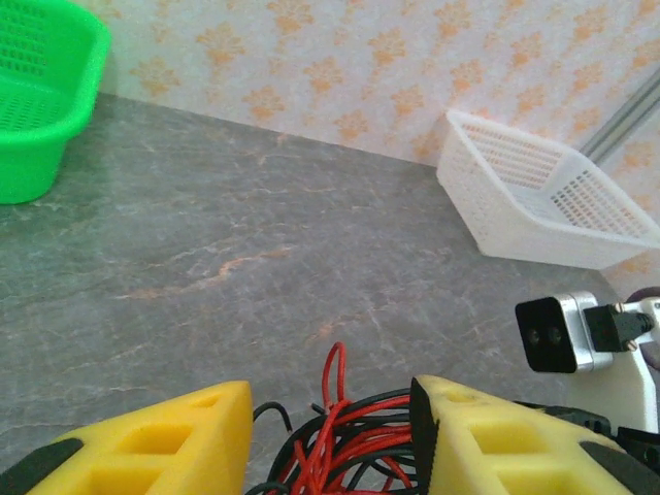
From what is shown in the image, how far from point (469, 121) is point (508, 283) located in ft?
0.91

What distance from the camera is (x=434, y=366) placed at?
16.19 inches

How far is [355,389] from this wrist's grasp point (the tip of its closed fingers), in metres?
0.28

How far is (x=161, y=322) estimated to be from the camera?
332mm

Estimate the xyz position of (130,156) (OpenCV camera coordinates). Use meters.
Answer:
(-0.217, -0.103, 0.450)

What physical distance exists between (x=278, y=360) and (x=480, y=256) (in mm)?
363

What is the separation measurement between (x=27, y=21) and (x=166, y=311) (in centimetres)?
35.5

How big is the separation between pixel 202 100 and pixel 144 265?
0.29 metres

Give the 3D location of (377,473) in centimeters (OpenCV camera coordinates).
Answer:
(4.1, 17.6, 31.4)

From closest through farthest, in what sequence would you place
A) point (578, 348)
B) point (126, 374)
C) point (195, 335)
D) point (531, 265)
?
point (578, 348) → point (126, 374) → point (195, 335) → point (531, 265)

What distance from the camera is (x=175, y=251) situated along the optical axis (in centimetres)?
38.6

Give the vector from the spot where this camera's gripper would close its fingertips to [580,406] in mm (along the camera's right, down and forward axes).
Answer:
(139, 52, 127)

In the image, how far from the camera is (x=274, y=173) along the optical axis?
1.743 feet

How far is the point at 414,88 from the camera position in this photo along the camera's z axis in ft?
2.00

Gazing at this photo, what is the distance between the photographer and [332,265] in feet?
1.49

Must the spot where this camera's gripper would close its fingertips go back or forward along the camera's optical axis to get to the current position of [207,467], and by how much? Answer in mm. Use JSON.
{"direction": "back", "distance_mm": 28}

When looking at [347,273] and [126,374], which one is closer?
[126,374]

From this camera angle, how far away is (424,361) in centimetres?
41.1

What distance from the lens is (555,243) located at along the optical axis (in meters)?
0.56

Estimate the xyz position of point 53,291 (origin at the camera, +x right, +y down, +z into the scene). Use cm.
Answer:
(-21.3, 3.4, 31.5)

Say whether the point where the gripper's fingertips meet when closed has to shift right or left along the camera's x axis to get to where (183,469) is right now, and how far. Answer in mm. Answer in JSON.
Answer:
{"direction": "left", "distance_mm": 21}

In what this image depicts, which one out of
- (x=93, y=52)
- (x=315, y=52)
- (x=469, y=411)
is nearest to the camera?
(x=469, y=411)

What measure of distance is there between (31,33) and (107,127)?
0.12 meters

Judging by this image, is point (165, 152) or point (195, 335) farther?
point (165, 152)

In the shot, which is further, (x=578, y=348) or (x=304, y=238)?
(x=304, y=238)

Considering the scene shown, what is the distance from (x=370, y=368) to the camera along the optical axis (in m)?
0.38

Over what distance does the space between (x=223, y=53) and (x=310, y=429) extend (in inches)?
18.84
